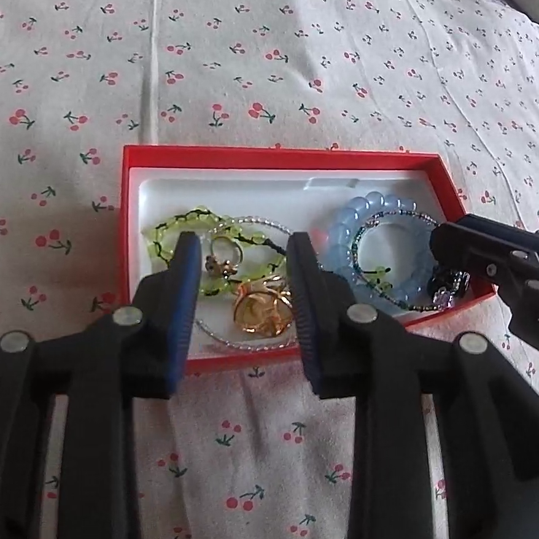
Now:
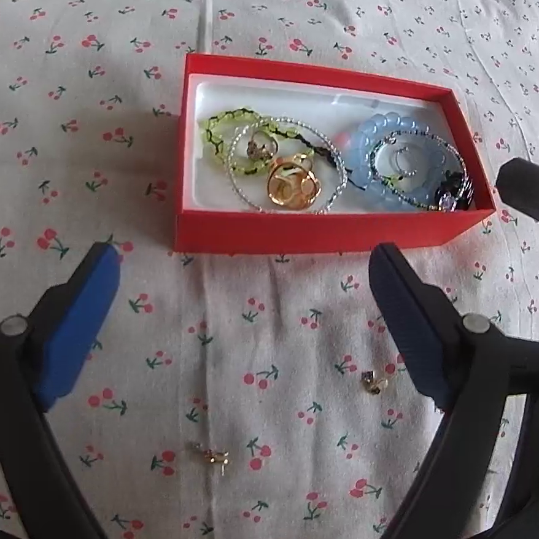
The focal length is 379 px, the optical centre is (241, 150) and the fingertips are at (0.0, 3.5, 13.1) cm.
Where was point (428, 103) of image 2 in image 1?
[412, 173]
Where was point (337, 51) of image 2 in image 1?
[303, 114]
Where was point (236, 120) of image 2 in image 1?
[189, 224]
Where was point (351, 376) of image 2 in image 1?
[344, 484]
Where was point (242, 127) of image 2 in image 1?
[197, 236]
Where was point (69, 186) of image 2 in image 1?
[2, 305]
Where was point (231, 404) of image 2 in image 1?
[215, 530]
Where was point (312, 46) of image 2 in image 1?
[274, 111]
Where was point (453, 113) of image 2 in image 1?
[440, 178]
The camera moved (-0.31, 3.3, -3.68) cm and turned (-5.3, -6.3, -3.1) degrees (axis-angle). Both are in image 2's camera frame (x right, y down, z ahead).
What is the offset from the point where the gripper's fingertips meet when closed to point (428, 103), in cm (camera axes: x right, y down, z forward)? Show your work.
Match in image 1: (412, 173)
Lens distortion: too large to triangulate
Estimated depth ≈ 23.5 cm
Right of the camera ≈ 12.7 cm
Down from the camera ≈ -3.2 cm
From the fingertips = (right, down, depth) − fingertips = (12.7, -3.2, 23.5) − (0.0, 3.5, 13.1) = (12.7, -6.7, 10.4) cm
Between the fingers? no
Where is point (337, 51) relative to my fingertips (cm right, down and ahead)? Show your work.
Match in image 1: (303, 114)
Lens distortion: too large to triangulate
Estimated depth ≈ 28.5 cm
Right of the camera ≈ 7.5 cm
Down from the camera ≈ -7.8 cm
From the fingertips = (right, down, depth) − fingertips = (7.5, -7.8, 28.5) − (0.0, 3.5, 13.1) = (7.5, -11.3, 15.4) cm
Between the fingers? no
